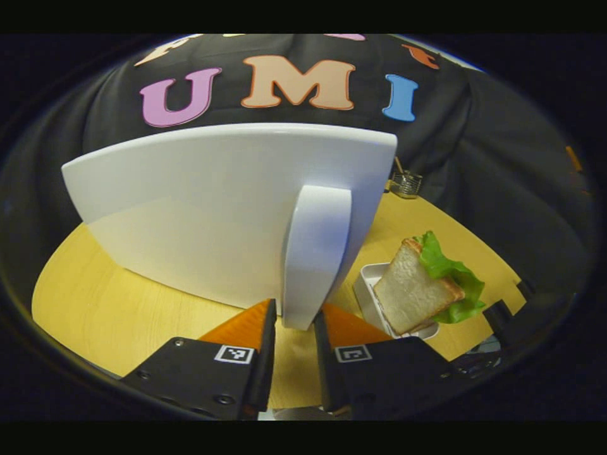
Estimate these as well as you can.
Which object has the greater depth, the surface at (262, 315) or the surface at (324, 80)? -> The surface at (324, 80), I'd say.
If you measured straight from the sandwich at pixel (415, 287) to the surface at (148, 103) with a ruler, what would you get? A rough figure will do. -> 0.87m or so.
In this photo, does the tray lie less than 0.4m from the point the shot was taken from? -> yes
